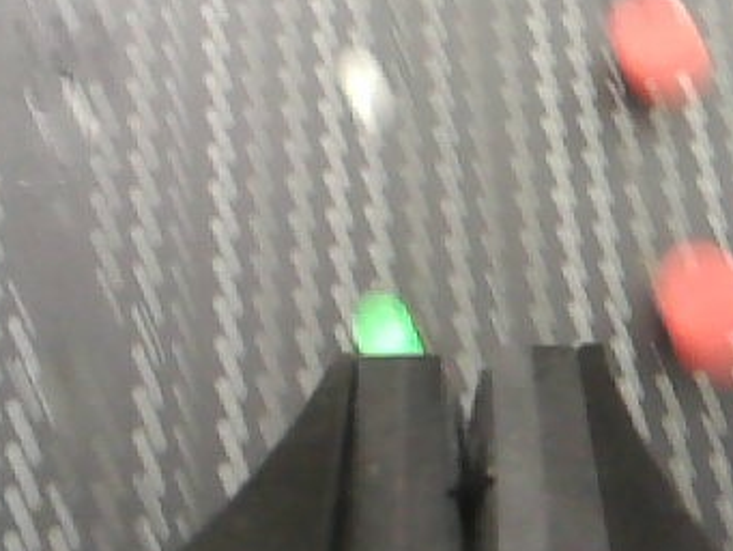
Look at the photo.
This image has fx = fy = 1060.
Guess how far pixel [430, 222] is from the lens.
About 45.3 cm.
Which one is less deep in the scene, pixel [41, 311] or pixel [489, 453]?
Pixel [489, 453].
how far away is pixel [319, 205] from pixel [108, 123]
About 9.4 cm.
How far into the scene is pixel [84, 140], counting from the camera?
About 45.2 cm.
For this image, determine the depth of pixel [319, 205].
About 45.4 cm.
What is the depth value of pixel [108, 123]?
About 45.2 cm.
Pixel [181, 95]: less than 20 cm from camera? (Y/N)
N.
